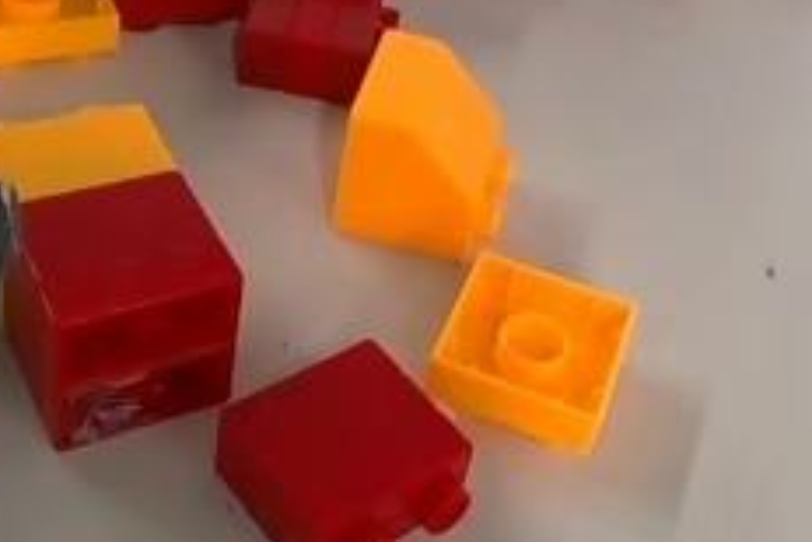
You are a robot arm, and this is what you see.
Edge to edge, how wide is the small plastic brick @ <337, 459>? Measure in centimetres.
That'd be about 3.3 cm.
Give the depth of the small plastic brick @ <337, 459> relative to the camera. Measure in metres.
Close to 0.214 m.
